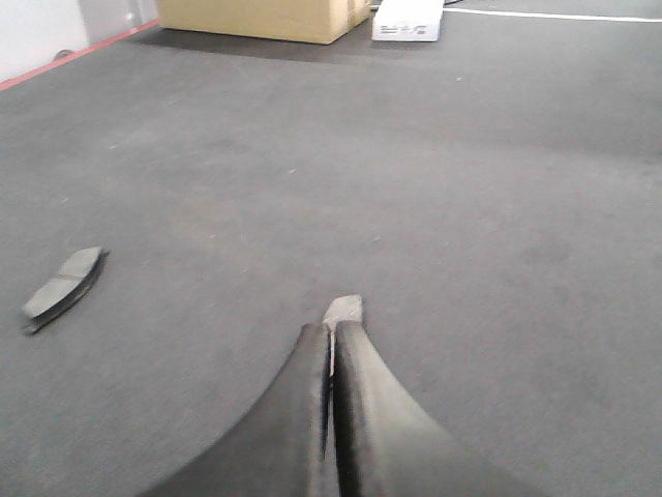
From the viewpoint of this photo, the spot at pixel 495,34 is 44.3 in away.
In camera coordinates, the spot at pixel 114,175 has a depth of 26.6 in.
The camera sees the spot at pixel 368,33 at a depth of 45.8 in.
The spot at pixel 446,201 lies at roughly 23.6 in from the camera.
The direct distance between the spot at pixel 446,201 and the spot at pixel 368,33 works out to 27.6 in.
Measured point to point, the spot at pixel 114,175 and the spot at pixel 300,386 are 25.9 in apart.
